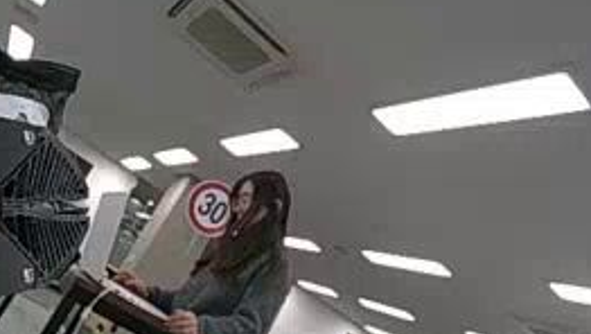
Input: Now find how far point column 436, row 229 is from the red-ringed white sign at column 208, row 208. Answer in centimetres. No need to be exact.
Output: 203
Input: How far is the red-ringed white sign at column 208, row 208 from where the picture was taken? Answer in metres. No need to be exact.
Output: 3.96
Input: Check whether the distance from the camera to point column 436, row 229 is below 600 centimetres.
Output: Yes
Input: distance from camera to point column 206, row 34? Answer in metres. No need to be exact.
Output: 3.59
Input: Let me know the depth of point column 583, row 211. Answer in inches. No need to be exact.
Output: 127
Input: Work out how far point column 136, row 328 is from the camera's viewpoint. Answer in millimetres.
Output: 1216
